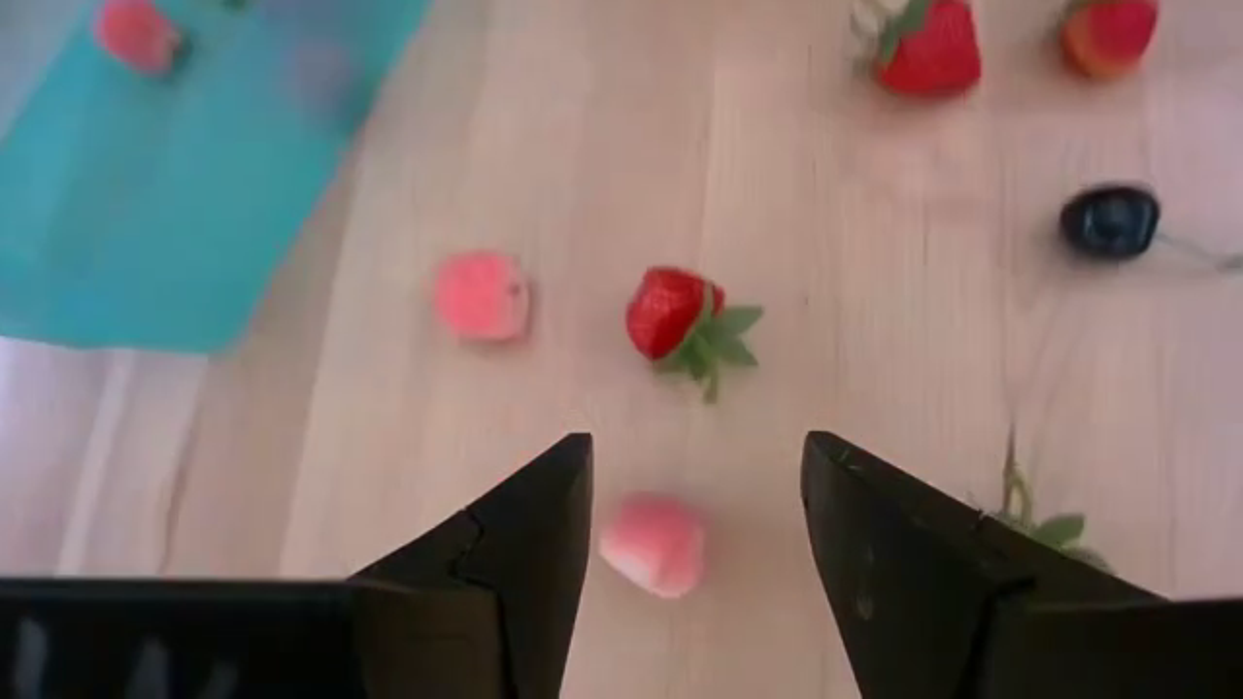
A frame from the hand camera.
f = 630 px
Tell me the width of the pink berry at x=653, y=532 in the real world. (in centimeters) No need to be exact.
Answer: 3 cm
